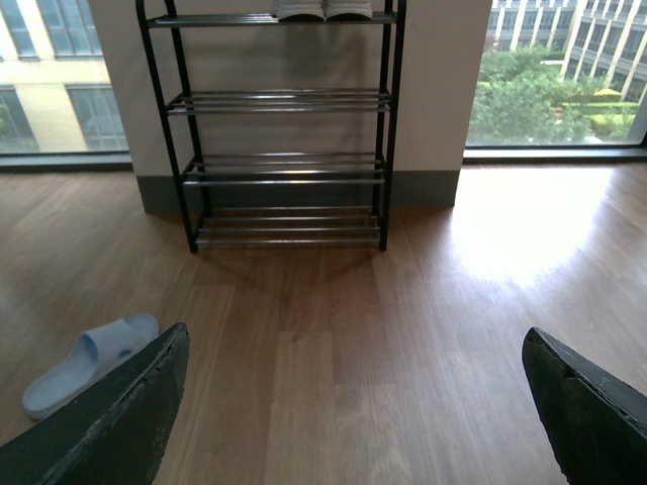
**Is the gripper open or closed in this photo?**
The gripper is open, with its two fingers set wide apart.

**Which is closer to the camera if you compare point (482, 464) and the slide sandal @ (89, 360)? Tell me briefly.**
Point (482, 464), by the look of it.

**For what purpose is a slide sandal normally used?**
A slide sandal is normally worn on the foot as casual footwear that slips on easily.

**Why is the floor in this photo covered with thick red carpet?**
The floor is not carpeted in red; it has a brown wood-look surface.

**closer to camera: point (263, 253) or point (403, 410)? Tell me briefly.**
Point (403, 410), it seems.

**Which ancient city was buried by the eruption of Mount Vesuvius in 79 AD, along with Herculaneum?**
The ancient city of Pompeii was buried by that eruption.

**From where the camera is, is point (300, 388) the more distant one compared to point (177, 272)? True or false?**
False.

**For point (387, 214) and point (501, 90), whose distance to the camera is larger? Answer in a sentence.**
It would be point (501, 90).

